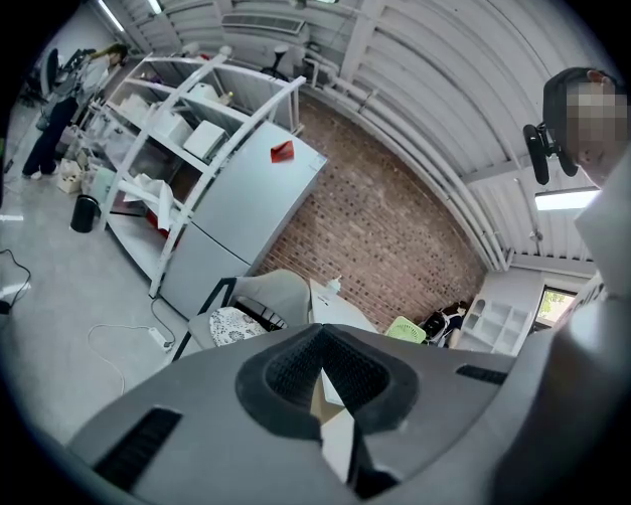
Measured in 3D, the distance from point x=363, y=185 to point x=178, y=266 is 73.5 inches.
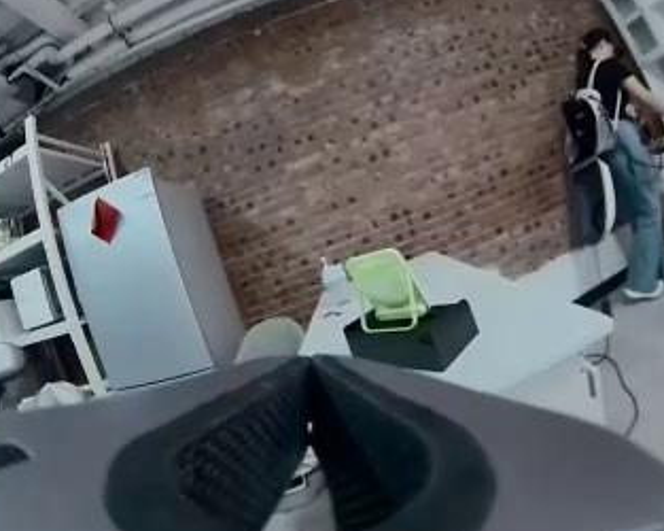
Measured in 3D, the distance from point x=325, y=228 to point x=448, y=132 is 36.3 inches.
